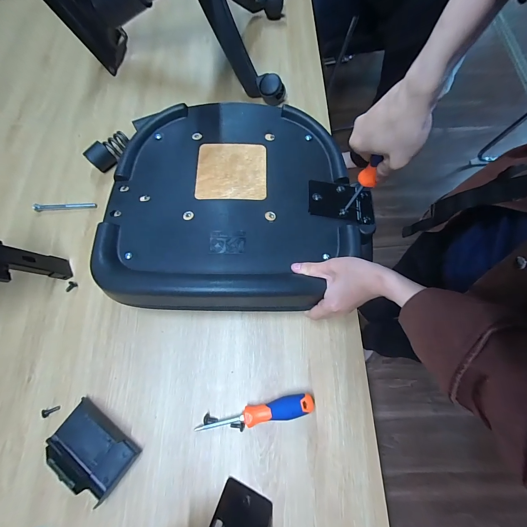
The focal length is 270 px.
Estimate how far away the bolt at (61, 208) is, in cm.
55.8
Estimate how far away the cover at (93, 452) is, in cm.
40.3
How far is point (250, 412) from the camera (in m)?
0.399
